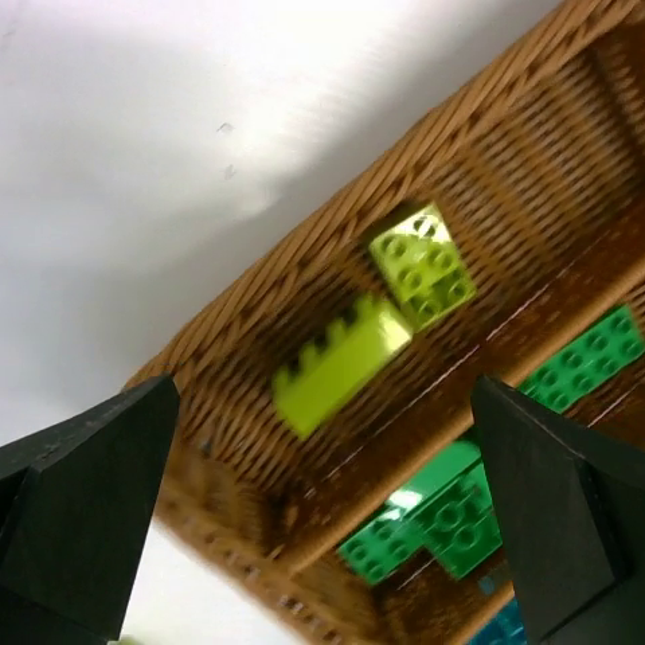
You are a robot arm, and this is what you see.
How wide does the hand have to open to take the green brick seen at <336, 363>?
2.8cm.
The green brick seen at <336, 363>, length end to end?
6.5cm.
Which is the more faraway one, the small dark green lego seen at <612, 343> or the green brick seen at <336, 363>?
The small dark green lego.
